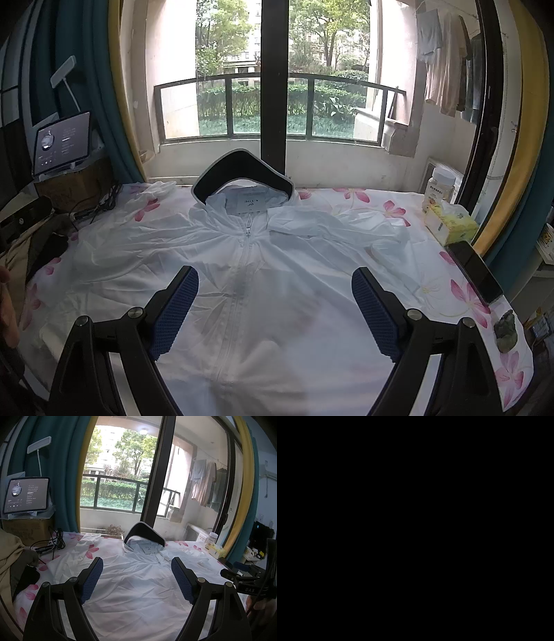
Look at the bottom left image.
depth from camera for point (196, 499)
140.3 centimeters
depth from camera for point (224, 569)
15.8 centimeters
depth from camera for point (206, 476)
113.9 centimeters
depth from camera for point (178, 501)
214.0 centimeters
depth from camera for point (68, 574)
25.8 centimeters
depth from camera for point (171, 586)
31.1 centimeters
